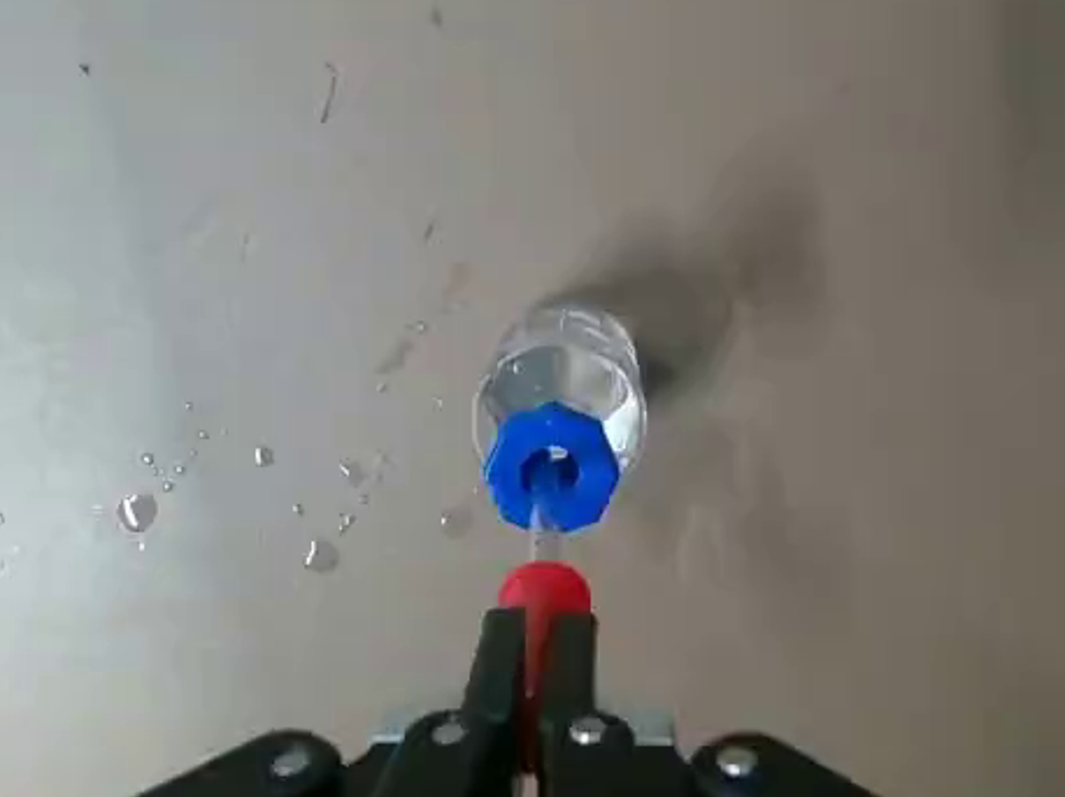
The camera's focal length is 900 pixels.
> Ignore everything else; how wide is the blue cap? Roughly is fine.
About 0.03 m.
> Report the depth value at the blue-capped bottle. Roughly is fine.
About 0.24 m.
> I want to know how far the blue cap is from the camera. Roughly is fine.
About 0.24 m.
